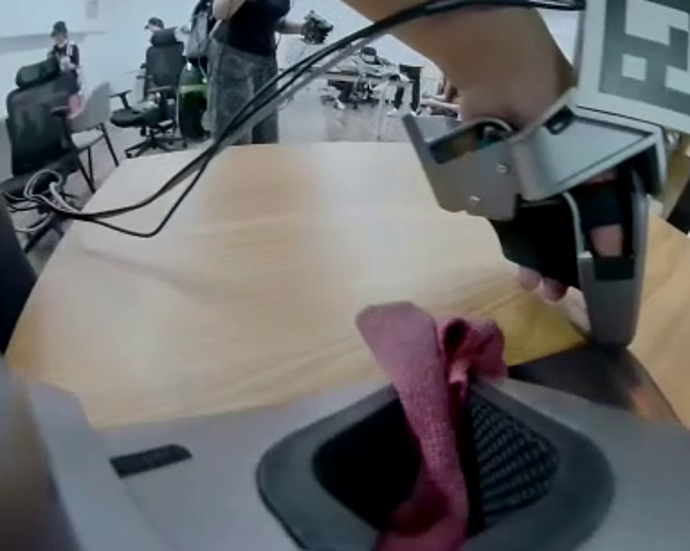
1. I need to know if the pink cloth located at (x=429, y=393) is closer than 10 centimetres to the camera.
yes
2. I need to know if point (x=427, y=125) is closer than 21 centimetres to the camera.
yes
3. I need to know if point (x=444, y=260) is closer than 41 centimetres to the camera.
yes
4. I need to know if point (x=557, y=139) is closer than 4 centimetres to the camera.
no
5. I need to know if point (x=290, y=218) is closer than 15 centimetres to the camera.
no
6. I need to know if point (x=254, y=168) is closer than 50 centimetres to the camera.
yes
